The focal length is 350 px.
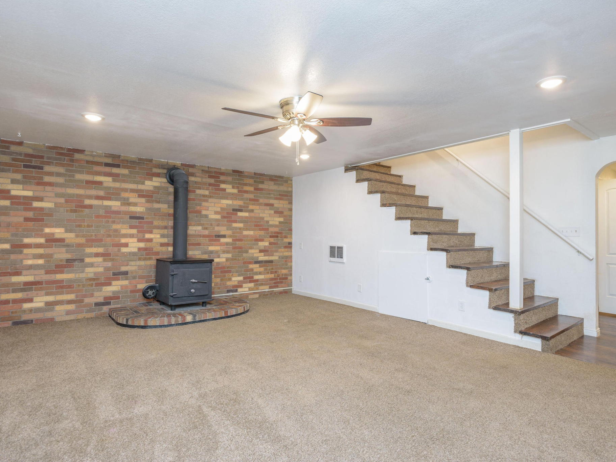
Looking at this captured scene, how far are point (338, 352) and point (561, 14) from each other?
287cm

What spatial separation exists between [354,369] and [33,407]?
2.18 meters

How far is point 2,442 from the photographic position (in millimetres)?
1909

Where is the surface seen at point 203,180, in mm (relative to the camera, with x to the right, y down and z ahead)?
(-1645, -790, 5616)

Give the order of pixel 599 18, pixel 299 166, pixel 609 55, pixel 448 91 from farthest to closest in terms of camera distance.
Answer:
pixel 299 166 → pixel 448 91 → pixel 609 55 → pixel 599 18

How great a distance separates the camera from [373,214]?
510cm

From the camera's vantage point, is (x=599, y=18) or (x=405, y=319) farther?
(x=405, y=319)

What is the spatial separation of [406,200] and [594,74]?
3070 mm

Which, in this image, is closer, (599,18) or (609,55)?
(599,18)

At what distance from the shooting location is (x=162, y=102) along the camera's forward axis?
2963mm

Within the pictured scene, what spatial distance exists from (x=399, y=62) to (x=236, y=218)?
4.21 m

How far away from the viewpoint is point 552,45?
1972mm

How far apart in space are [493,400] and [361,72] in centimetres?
235

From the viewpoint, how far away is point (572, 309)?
392 centimetres

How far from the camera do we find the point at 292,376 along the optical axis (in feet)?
8.95

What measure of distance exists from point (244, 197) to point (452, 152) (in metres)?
3.38

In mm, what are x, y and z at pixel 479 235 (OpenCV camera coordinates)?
(2405, 69, 4889)

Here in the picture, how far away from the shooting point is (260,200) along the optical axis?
20.3 ft

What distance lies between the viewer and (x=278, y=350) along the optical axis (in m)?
3.36

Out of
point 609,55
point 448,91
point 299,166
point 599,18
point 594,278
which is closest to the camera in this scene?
point 599,18

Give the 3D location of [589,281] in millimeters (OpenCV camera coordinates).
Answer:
(3100, 553, 3797)

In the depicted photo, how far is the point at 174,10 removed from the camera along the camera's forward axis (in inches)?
68.9

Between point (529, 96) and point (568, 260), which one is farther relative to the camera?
point (568, 260)
